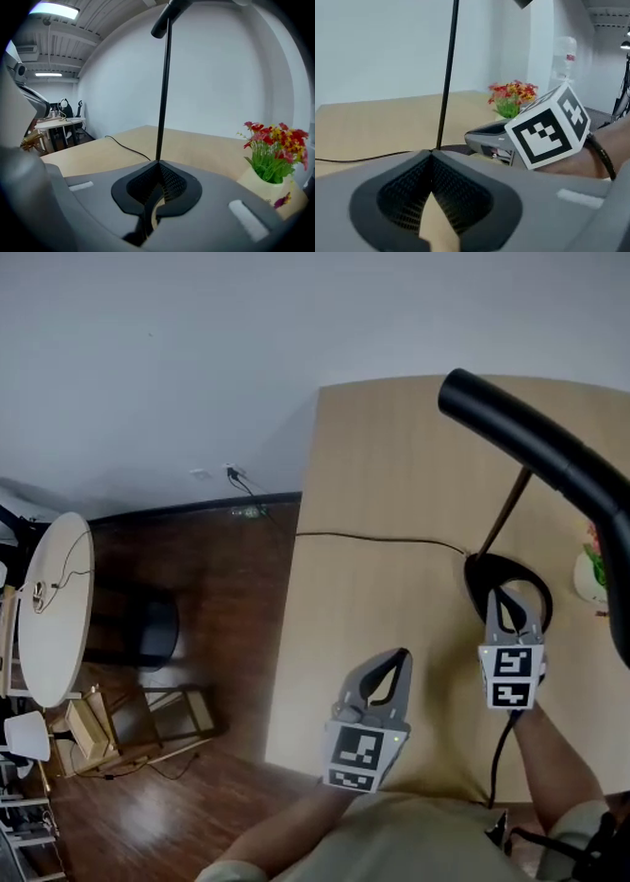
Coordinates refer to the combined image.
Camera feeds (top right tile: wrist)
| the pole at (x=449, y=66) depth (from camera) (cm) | 25.6 |
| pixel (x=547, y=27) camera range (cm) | 105.8 |
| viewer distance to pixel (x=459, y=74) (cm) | 92.3 |
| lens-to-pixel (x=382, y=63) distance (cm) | 55.6 |
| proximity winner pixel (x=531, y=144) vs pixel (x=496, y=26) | pixel (x=531, y=144) |
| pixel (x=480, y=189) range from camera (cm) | 7.1 |
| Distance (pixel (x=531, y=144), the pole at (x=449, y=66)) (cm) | 19.3 |
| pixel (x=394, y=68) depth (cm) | 61.2 |
